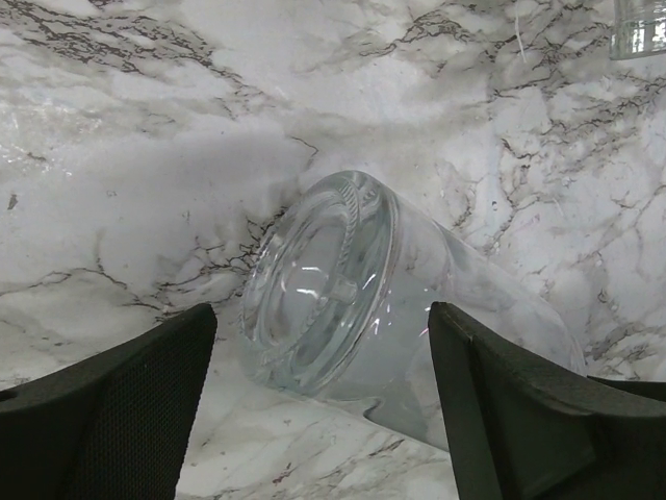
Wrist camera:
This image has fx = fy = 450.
point (86, 267) camera distance	0.19 metres
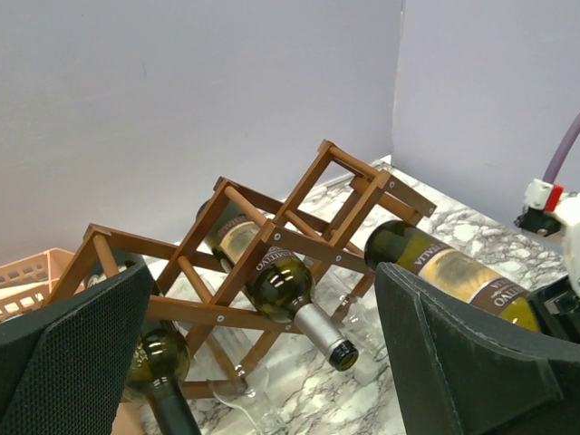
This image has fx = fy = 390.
point (375, 316) camera distance	0.58 metres
